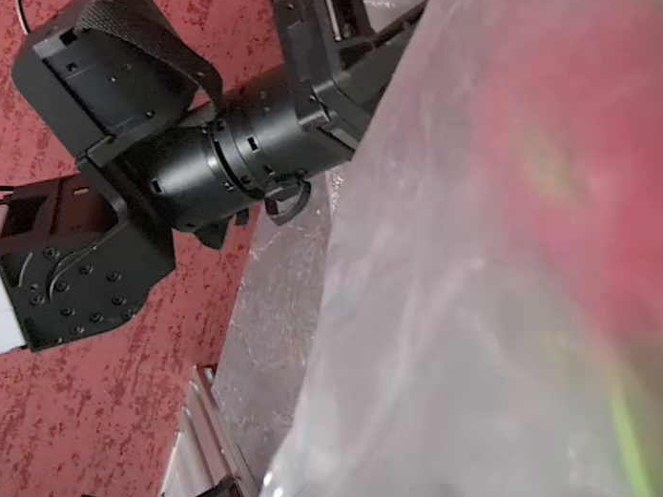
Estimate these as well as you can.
Please tell me the depth of the surface at (308, 162) as seen from the camera. In millimeters, please.
=> 309 mm
Please tell me the depth of the surface at (182, 297) as seen from the camera. In millimeters, please.
=> 796 mm
Please tell me the depth of the surface at (155, 110) as seen from the camera. In millimeters, please.
=> 304 mm
Please tell me the depth of the surface at (298, 34) as seen from the camera. In millimeters, please.
=> 271 mm
Please tell me the depth of the surface at (377, 7) as seen from the camera. In millimeters, please.
=> 263 mm
